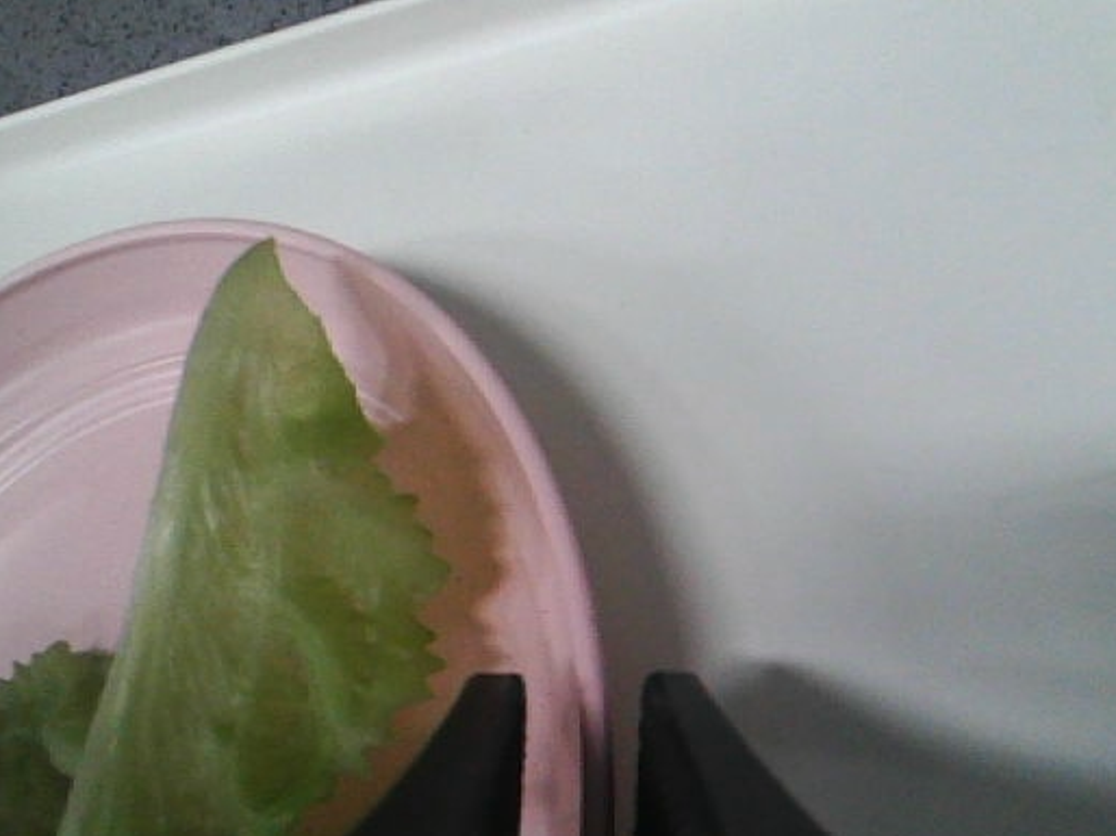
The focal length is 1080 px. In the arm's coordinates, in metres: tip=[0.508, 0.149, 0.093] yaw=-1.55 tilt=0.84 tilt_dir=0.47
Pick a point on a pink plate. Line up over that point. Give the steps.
Pink plate: at (33, 398)
Going straight down, the gripper lands at: (681, 784)
Offset right in the image: about -0.133 m
Offset up in the image: about 0.079 m
Image right, in the arm's axes = (cos(yaw), sin(yaw)) = (cos(-1.55), sin(-1.55)) = (0.021, -1.000)
Image up, in the arm's axes = (-sin(yaw), cos(yaw)) = (1.000, 0.021)
Move = offset right * image right + offset up * image up = -0.133 * (0.021, -1.000) + 0.079 * (1.000, 0.021) = (0.076, 0.135) m
Goal = tip + move = (0.508, 0.149) + (0.076, 0.135) = (0.584, 0.284) m
Length of the move = sqrt(0.076^2 + 0.135^2) = 0.155 m
Lined up already (within 0.02 m)? 0.155 >= 0.02, so no
